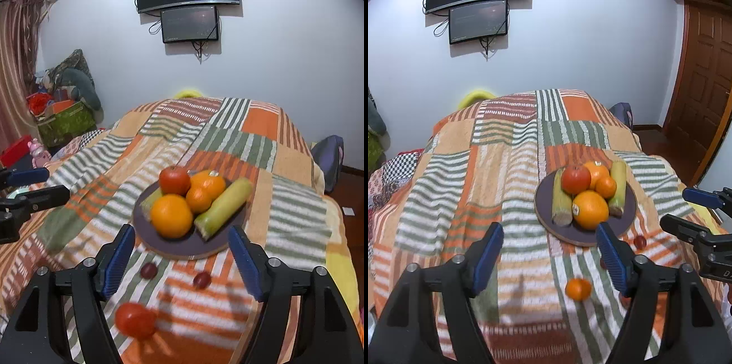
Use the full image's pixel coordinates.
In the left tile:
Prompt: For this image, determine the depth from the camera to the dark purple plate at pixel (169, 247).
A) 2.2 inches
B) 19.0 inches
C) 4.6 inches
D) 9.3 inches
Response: D

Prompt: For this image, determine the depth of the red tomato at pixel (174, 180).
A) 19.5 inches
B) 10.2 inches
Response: B

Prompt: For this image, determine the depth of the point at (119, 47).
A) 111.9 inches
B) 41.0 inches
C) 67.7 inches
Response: B

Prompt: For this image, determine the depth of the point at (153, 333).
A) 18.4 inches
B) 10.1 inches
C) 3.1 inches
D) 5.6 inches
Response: D

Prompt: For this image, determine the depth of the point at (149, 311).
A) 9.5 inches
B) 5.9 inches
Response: B

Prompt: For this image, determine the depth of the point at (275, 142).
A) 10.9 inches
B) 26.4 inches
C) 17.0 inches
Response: C

